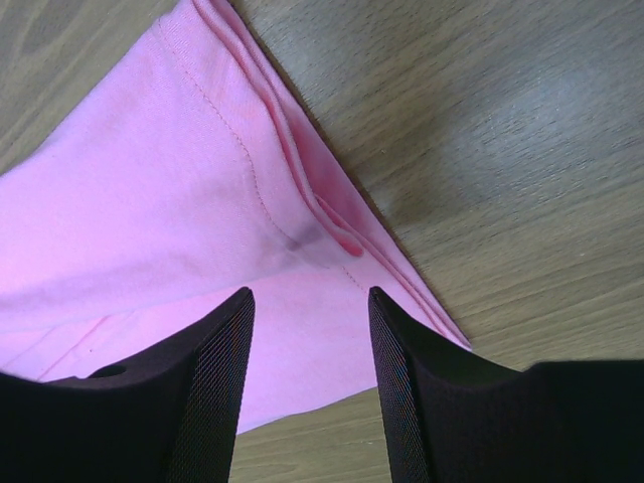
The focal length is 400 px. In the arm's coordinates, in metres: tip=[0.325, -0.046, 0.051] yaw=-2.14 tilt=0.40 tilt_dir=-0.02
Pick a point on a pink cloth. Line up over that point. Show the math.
Pink cloth: at (188, 185)
Where the gripper would land: (327, 249)
Error right in the picture: about -0.065 m
Error up in the picture: about 0.025 m
Picture right, in the arm's axes = (cos(yaw), sin(yaw)) = (cos(-2.14), sin(-2.14)) = (-0.539, -0.842)
Picture up, in the arm's axes = (-sin(yaw), cos(yaw)) = (0.842, -0.539)
Move = error right * picture right + error up * picture up = -0.065 * (-0.539, -0.842) + 0.025 * (0.842, -0.539) = (0.056, 0.041) m
Goal = tip + move = (0.325, -0.046) + (0.056, 0.041) = (0.381, -0.005) m
Distance to move = sqrt(0.056^2 + 0.041^2) = 0.069 m
Lined up to begin with (within 0.02 m)? 0.069 >= 0.02, so no
